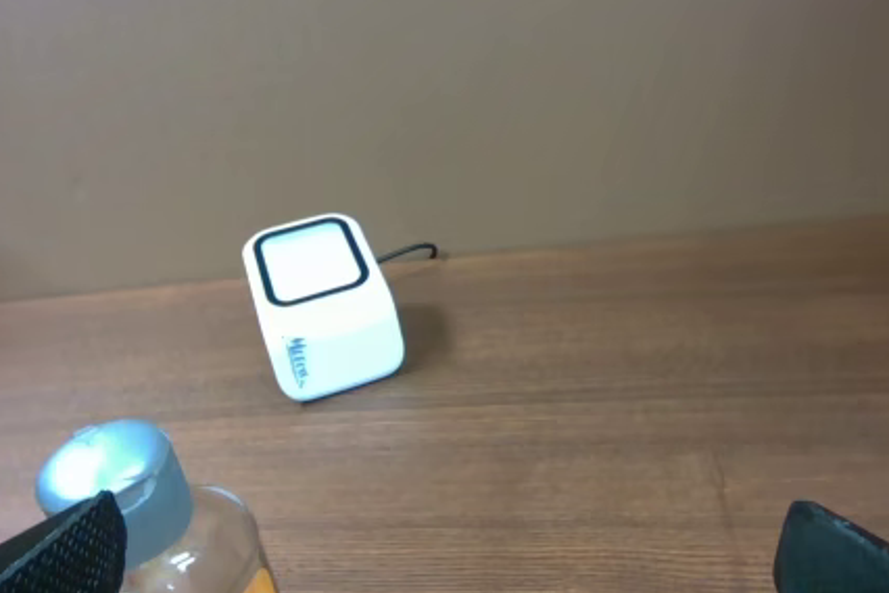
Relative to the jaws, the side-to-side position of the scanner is 8.9 cm to the left.
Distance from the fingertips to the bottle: 10.7 cm.
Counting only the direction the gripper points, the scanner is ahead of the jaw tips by 33.1 cm.
